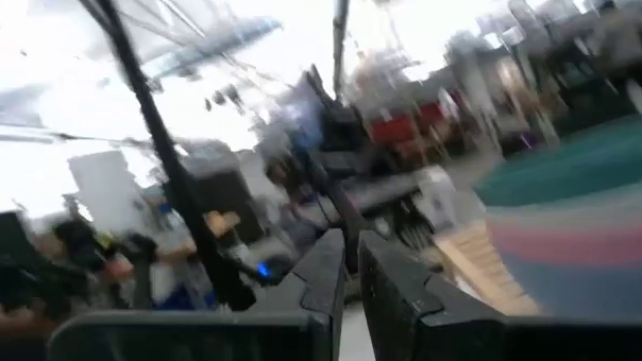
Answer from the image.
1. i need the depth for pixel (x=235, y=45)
451.2 cm.
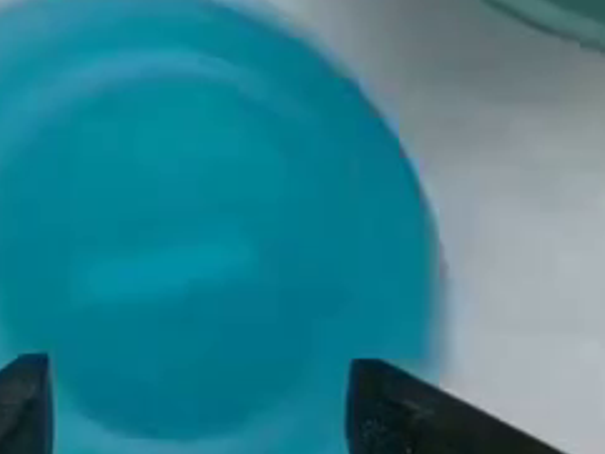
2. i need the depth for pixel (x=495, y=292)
19.2 cm.
